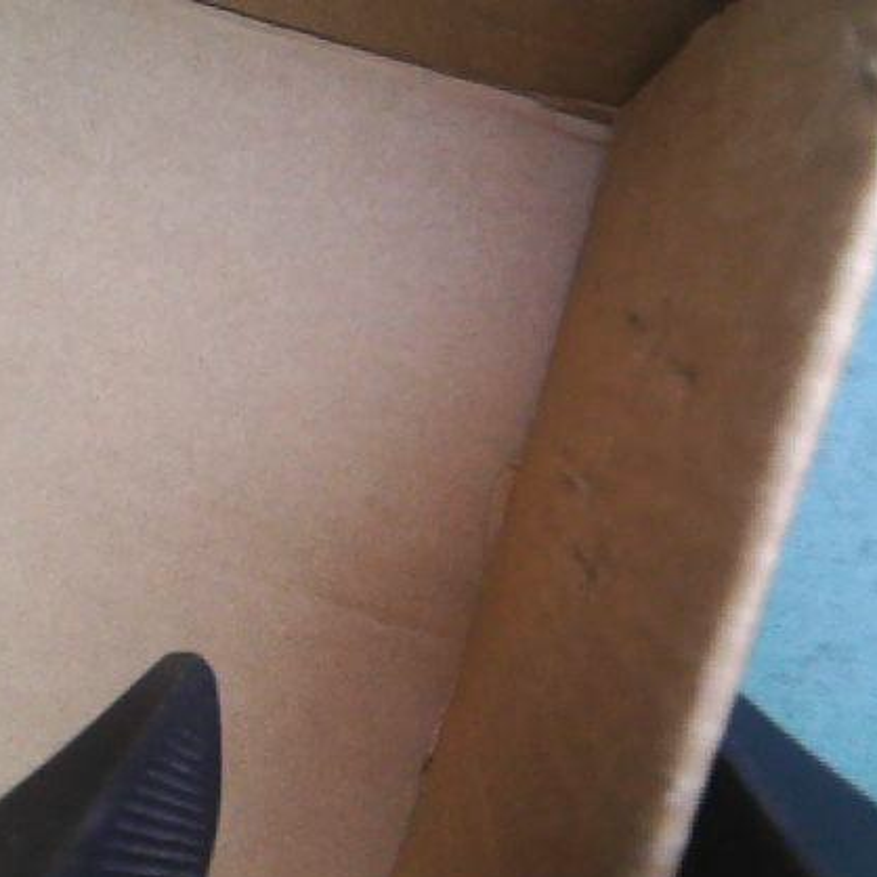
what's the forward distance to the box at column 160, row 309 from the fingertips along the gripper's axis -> It's 7.8 cm.
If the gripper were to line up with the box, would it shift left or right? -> My answer: left.
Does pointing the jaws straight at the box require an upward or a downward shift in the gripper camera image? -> Up, toward the box.
